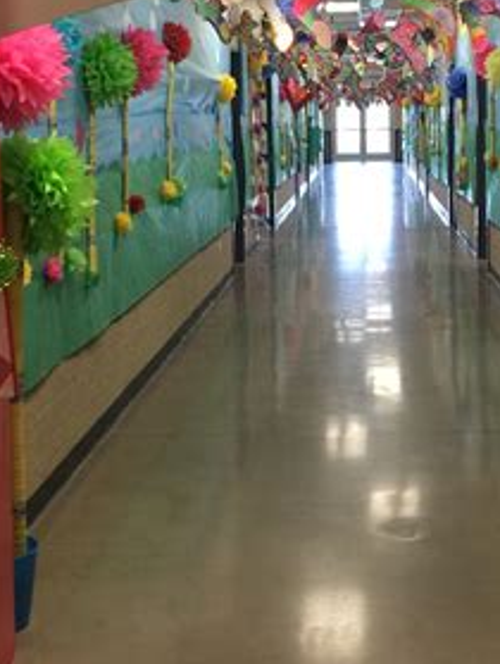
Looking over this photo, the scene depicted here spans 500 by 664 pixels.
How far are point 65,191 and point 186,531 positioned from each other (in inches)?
65.4

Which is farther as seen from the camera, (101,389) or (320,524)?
(101,389)

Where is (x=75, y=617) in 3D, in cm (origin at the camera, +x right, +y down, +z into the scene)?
(-55, 89, 365)

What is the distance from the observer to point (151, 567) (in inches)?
158

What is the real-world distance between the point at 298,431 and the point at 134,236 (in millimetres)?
1484

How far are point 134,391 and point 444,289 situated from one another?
4413 millimetres

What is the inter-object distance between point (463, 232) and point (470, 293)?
452 cm

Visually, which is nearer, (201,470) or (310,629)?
(310,629)

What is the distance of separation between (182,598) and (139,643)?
1.08ft

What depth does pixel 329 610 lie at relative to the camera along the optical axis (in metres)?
3.61

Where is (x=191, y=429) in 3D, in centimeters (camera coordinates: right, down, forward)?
(-30, 50, 580)

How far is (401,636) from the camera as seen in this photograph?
3.42 metres

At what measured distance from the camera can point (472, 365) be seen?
7.00 metres

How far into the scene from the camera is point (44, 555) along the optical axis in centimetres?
419

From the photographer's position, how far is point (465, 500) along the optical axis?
4.56 metres

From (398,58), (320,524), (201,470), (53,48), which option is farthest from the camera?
(398,58)

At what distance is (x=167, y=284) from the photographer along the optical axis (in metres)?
7.54

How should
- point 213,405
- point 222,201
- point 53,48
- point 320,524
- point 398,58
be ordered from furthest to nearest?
point 398,58 > point 222,201 > point 213,405 > point 320,524 > point 53,48

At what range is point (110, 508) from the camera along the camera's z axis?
184 inches

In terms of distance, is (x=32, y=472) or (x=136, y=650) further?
(x=32, y=472)

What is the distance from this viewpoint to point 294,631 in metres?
3.48

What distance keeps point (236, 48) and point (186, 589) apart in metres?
8.76

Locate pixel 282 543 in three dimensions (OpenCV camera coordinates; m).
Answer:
(0.12, 0.77, 4.18)
